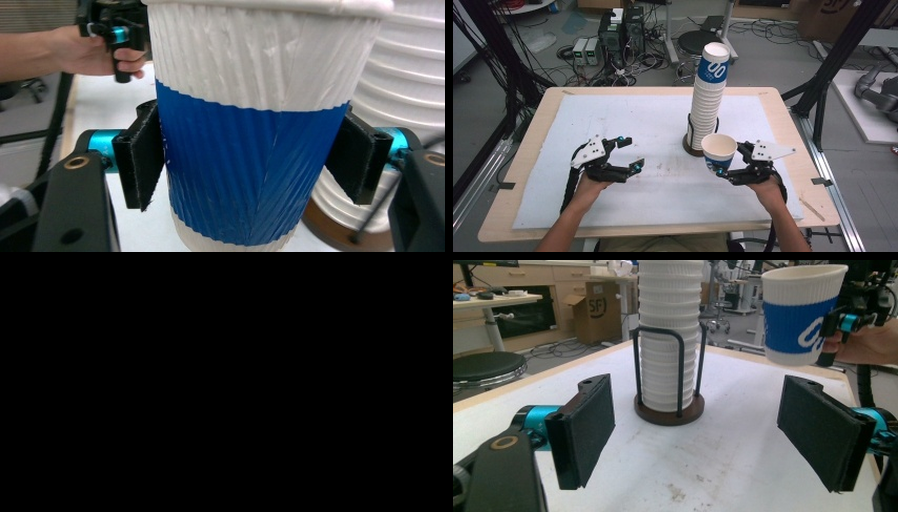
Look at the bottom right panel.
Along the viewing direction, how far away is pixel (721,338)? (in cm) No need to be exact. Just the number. 303
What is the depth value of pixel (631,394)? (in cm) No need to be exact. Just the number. 38
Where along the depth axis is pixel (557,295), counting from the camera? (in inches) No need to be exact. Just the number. 95
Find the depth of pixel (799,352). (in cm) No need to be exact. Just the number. 23
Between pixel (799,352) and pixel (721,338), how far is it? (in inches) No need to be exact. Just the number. 114
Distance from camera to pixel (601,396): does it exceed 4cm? yep
